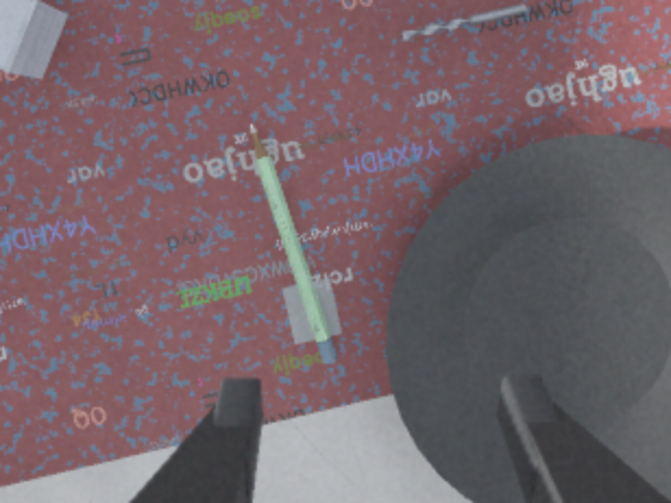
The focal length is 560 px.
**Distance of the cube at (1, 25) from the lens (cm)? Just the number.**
20.2

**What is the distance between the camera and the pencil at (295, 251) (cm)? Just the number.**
25.1

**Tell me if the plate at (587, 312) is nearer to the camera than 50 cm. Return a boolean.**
true

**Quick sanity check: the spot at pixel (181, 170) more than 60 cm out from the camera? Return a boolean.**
false

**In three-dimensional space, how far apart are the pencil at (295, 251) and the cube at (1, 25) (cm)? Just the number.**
14.7

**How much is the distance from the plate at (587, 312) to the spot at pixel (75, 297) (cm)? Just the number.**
23.3

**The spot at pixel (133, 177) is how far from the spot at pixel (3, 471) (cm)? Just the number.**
14.6

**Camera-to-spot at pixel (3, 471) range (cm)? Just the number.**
27.3

